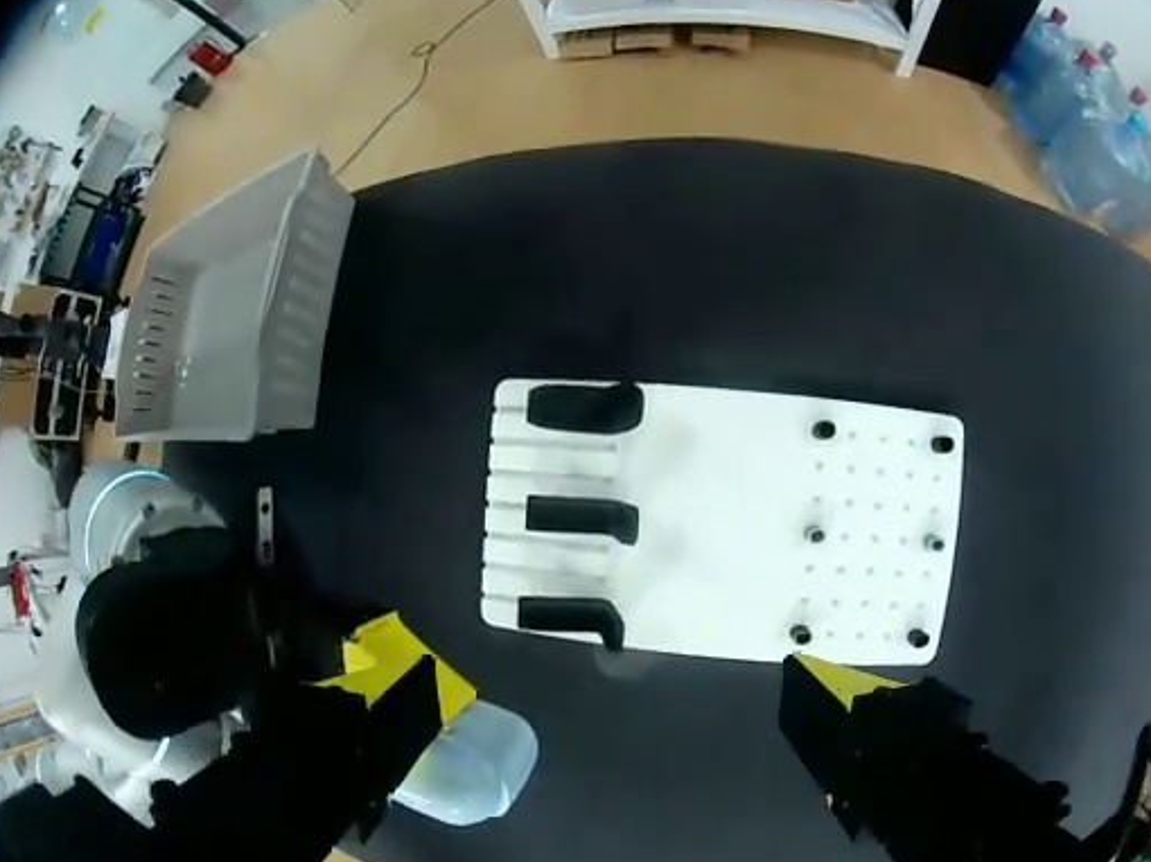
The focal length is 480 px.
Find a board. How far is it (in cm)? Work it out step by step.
Position in the image: (725, 454)
Opposite edges: (709, 655), (732, 390)
Apparent span = sqrt((732 - 709)^2 + (655 - 390)^2) = 266 px
Actual span ≈ 15.7 cm
Distance = focal length * actual span / apparent span = 480 * 15.7 / 266 = 28.3 cm
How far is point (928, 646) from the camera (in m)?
0.249
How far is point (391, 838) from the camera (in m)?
0.332
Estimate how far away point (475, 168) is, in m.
0.294
